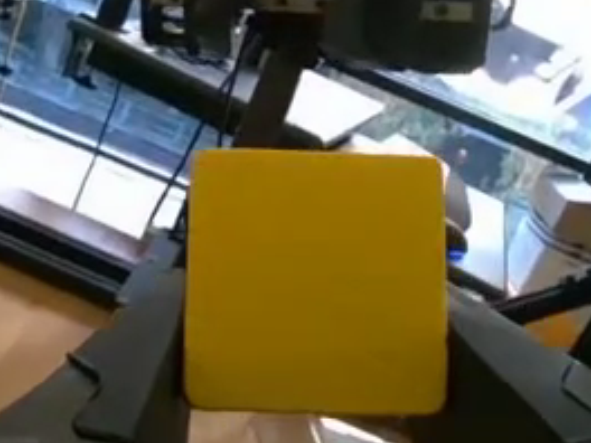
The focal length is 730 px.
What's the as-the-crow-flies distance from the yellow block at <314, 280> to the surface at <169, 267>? 0.7 m
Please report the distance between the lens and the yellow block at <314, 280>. 0.1 m
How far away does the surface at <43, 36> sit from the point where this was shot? 3.2 m
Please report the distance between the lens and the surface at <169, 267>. 0.7 m
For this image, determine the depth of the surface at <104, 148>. 3.3 m
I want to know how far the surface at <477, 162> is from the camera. 3.4 m
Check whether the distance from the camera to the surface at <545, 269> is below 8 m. Yep
